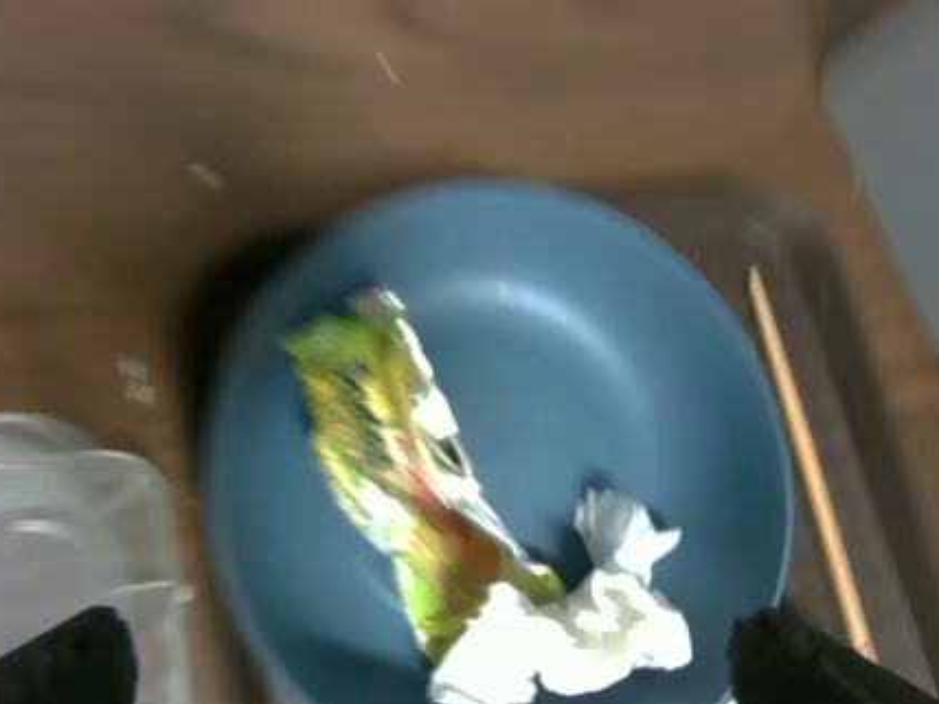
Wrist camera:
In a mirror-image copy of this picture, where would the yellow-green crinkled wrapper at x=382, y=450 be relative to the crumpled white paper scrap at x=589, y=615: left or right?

right

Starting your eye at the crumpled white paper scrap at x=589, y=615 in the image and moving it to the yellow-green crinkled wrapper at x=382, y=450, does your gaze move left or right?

left

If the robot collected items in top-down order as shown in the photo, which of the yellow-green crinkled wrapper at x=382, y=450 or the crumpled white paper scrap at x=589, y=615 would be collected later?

the crumpled white paper scrap

